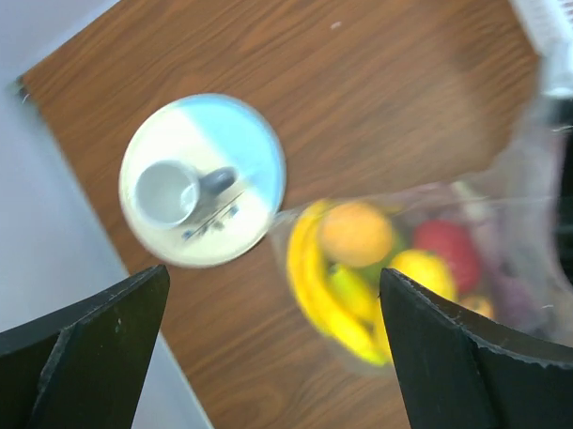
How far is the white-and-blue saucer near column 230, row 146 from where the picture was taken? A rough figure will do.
45 cm.

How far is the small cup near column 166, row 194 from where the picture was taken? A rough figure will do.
39 cm.

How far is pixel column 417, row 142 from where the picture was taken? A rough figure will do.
42 cm.

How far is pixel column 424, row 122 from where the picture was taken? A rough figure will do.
42 cm.

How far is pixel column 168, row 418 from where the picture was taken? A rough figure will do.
44 cm.

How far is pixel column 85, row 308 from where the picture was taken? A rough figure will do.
10 cm.

